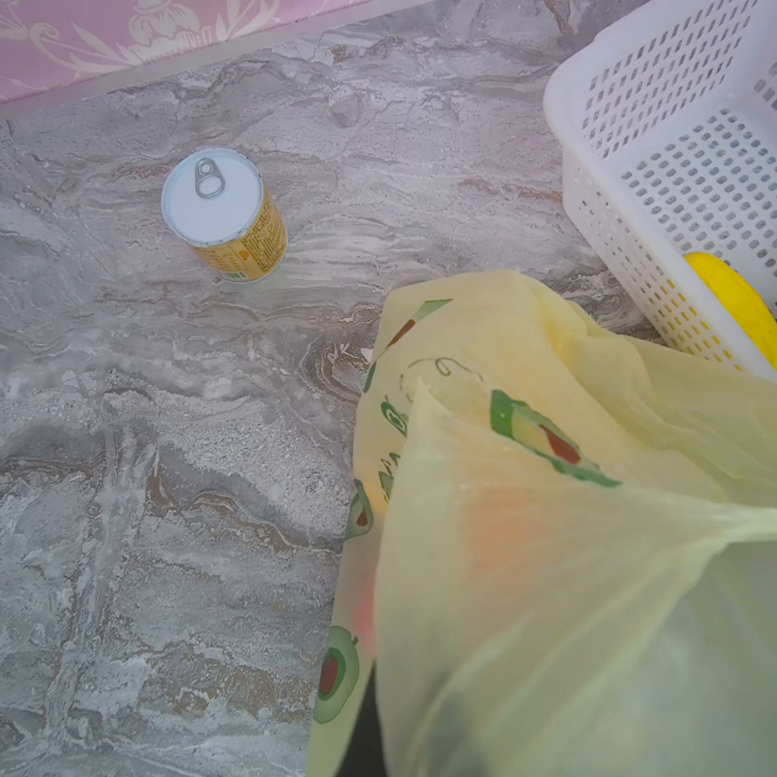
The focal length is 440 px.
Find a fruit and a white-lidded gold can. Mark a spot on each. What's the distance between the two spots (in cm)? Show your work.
Fruit: pixel (736, 294), depth ≈ 29.4 cm
White-lidded gold can: pixel (219, 210), depth ≈ 32.0 cm
Difference across the image ≈ 36.3 cm
Depth difference = 32.0 - 29.4 = 2.6 cm
Total distance = sqrt(difference across the image^2 + depth difference^2) = sqrt(36.3^2 + 2.6^2) = 36.4 cm
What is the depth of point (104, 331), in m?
0.367
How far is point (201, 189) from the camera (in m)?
0.324
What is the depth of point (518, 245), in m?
0.374
